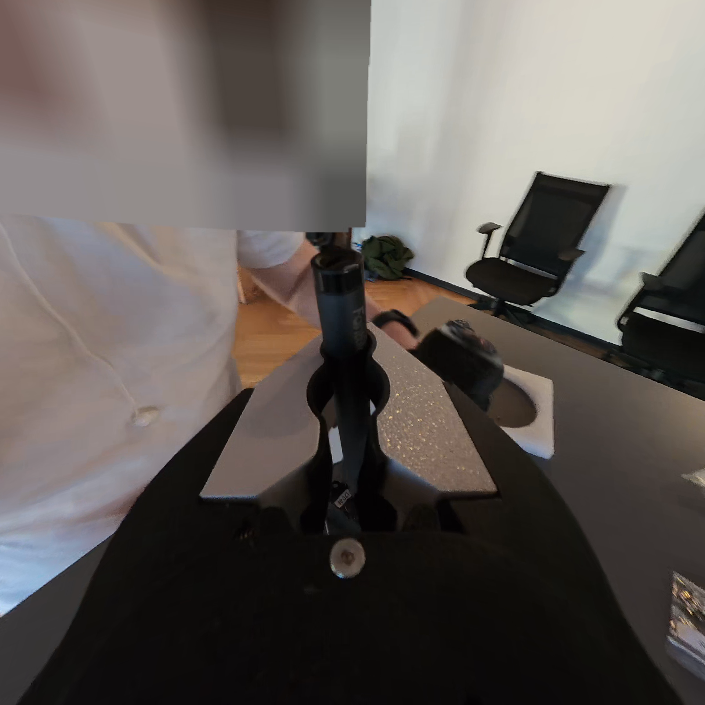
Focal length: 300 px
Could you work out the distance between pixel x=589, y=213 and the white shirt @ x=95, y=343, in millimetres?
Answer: 2409 millimetres
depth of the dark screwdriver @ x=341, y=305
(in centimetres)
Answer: 10 centimetres
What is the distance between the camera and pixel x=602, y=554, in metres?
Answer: 0.24 metres
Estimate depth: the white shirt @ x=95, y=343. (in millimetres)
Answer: 214 millimetres
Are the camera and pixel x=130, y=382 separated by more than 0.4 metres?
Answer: No
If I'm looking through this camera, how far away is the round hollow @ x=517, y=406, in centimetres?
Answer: 36 centimetres
